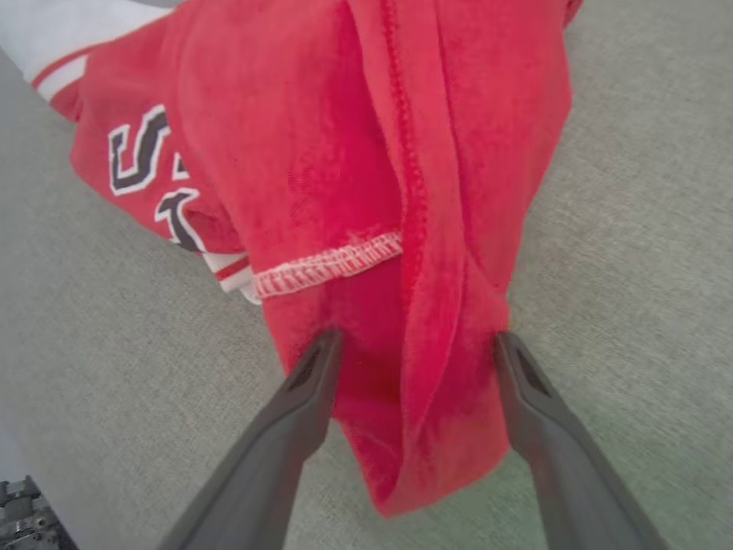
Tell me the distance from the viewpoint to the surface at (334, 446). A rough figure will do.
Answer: 14 centimetres
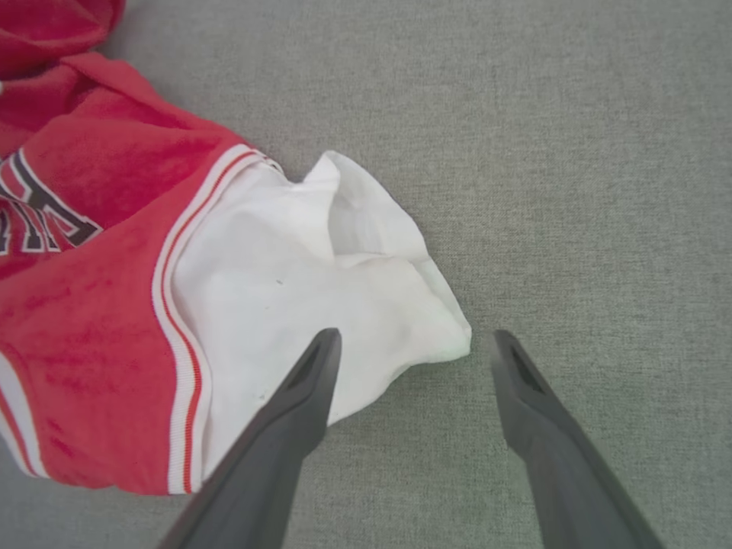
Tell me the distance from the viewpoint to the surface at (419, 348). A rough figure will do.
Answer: 14 centimetres
